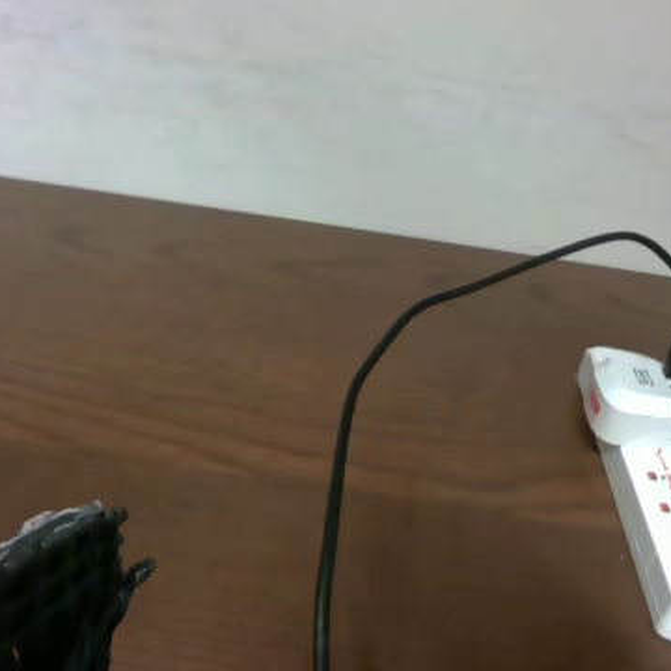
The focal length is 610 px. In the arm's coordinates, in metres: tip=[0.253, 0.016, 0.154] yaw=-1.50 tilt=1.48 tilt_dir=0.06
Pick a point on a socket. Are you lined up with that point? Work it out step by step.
Socket: pixel (664, 513)
Spot straight below the gripper: below the image
Error right in the image ≈ 0.143 m
Error up in the image ≈ 0.149 m
Image right, in the arm's axes = (cos(yaw), sin(yaw)) = (cos(-1.50), sin(-1.50)) = (0.071, -0.997)
Image up, in the arm's axes = (-sin(yaw), cos(yaw)) = (0.997, 0.071)
Move = error right * image right + error up * image up = 0.143 * (0.071, -0.997) + 0.149 * (0.997, 0.071) = (0.159, -0.132) m
Target = tip + move = (0.253, 0.016) + (0.159, -0.132) = (0.412, -0.116) m
Distance to move = sqrt(0.159^2 + (-0.132)^2) = 0.207 m
Lined up (within 0.02 m)? 0.207 >= 0.02, so no
